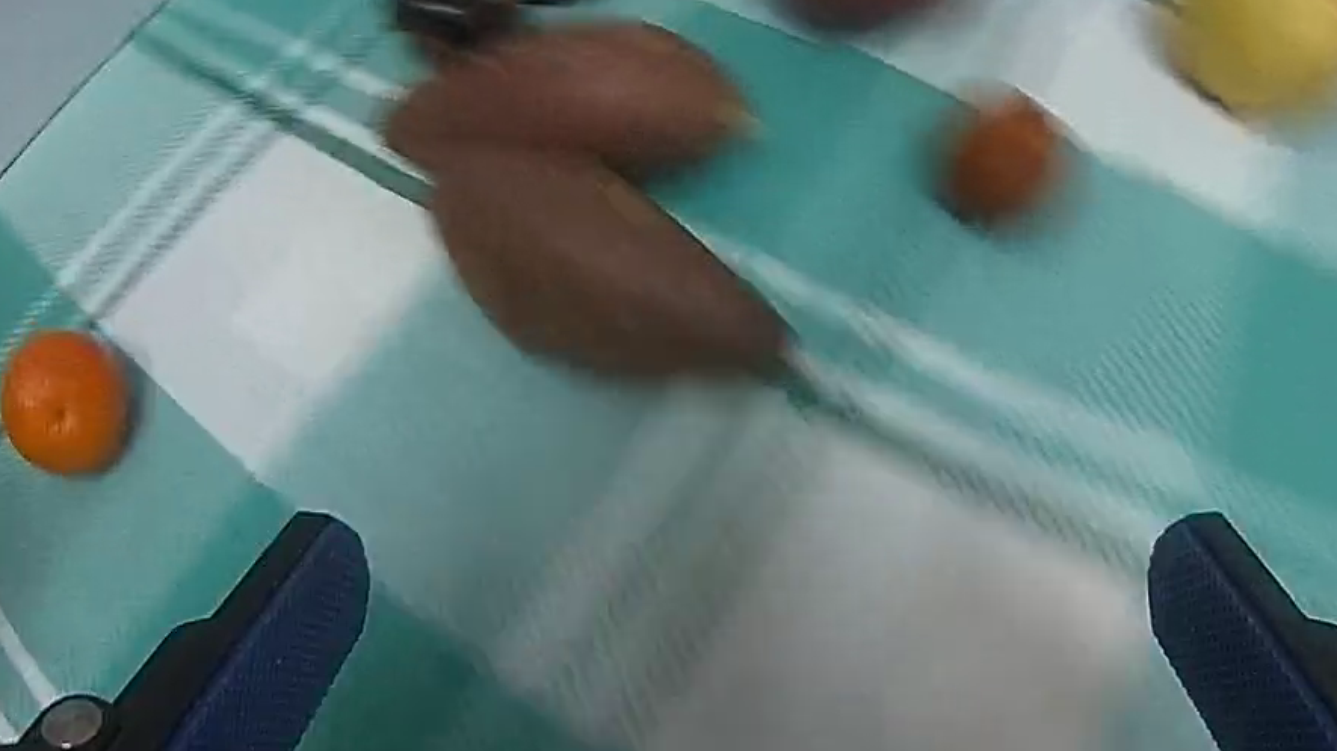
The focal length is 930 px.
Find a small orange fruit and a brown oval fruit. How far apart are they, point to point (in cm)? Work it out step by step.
Small orange fruit: pixel (62, 389), depth ≈ 16.6 cm
Brown oval fruit: pixel (574, 266), depth ≈ 16.8 cm
Offset across the image ≈ 12.6 cm
Depth offset = 16.8 - 16.6 = 0.2 cm
Straight-line distance = √(offset across the image² + depth offset²) = √(12.6² + 0.2²) = 12.6 cm
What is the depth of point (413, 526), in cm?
17.0
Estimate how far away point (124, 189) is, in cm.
22.6
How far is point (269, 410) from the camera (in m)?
0.185
